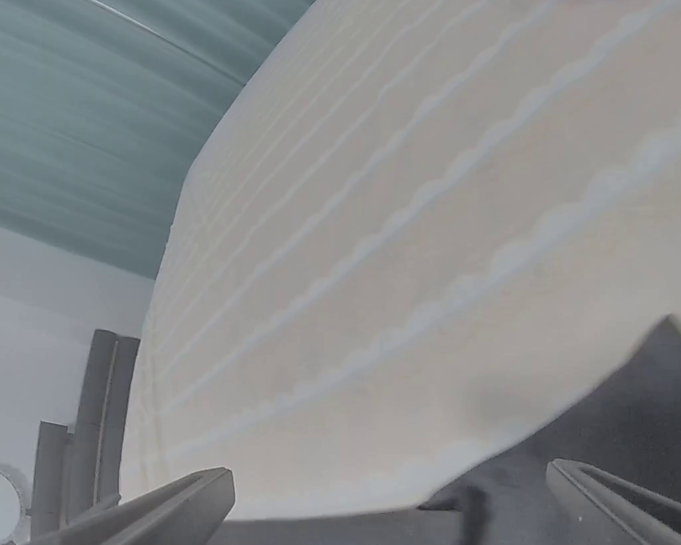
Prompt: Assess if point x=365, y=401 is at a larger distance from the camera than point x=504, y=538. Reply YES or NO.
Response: YES

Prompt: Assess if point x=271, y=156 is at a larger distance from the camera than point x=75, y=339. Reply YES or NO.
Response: NO

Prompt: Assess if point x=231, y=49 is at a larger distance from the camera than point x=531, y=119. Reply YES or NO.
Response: YES

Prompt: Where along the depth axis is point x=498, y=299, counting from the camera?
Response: 15.3 cm

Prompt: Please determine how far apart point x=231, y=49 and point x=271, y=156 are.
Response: 107.5 cm

